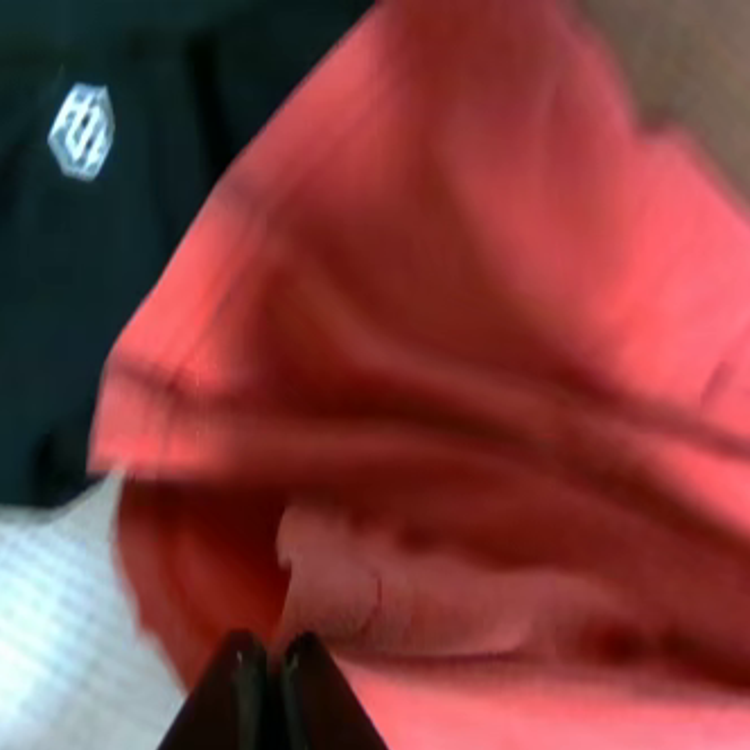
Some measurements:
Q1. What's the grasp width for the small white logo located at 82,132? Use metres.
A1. 0.016 m

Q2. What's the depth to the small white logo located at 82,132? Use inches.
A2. 7.5 in

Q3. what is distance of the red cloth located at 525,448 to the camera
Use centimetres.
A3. 22.2 cm

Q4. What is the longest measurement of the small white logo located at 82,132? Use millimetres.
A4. 24 mm

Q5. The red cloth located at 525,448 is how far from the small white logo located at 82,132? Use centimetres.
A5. 15.5 cm

